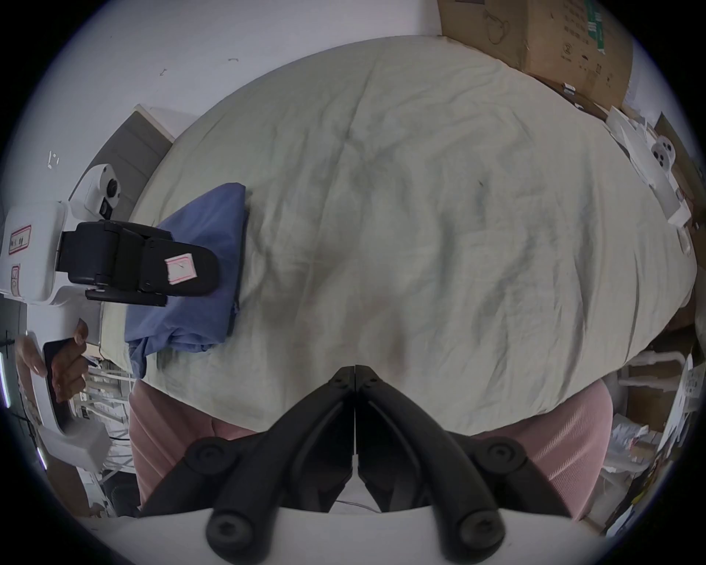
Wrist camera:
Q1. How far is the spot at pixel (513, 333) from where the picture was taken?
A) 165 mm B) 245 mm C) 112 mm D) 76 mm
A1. C

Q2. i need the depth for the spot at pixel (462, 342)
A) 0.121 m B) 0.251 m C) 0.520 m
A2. A

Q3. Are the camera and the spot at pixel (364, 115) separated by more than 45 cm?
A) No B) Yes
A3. A

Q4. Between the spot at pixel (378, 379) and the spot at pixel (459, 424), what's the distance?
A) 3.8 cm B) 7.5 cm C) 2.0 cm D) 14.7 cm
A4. B

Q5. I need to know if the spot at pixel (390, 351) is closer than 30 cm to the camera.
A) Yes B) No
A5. A

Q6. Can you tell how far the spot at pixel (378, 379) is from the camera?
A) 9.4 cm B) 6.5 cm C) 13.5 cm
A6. A

